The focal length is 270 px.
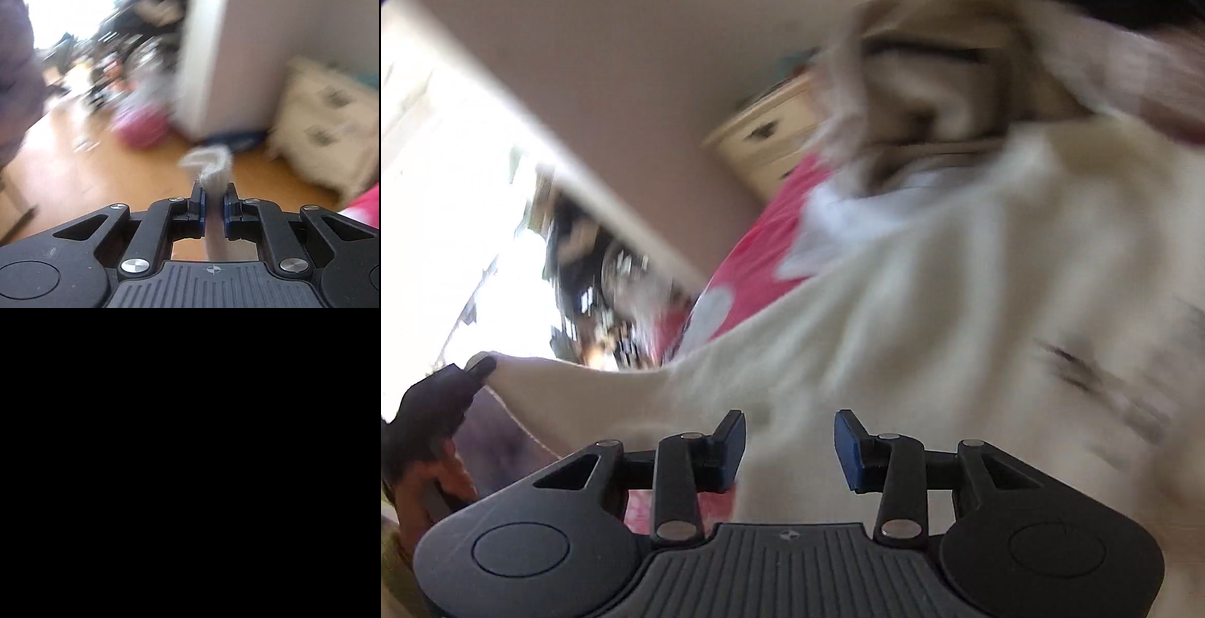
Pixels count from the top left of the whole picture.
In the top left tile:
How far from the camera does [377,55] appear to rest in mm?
1078

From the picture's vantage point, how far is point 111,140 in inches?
51.93

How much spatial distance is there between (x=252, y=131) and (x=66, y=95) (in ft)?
3.961

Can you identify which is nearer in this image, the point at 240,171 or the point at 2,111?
the point at 2,111

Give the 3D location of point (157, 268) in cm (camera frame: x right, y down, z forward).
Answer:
(-0.9, 3.0, 6.7)

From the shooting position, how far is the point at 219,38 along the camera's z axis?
108.0cm

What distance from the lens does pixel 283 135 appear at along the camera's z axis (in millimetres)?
1261

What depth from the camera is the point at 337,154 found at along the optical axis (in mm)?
1013

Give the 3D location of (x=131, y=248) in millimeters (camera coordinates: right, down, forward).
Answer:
(-17, 28, 74)

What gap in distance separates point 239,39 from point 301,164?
650 millimetres

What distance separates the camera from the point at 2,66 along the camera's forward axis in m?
0.473

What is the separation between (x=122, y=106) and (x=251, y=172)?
2.419 feet

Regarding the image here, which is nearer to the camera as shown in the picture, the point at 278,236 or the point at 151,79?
the point at 278,236

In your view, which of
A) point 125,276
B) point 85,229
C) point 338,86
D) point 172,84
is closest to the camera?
point 125,276

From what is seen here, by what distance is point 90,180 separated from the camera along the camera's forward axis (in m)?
1.045

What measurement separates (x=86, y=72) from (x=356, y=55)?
160.9 cm

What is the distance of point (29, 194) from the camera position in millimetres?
908
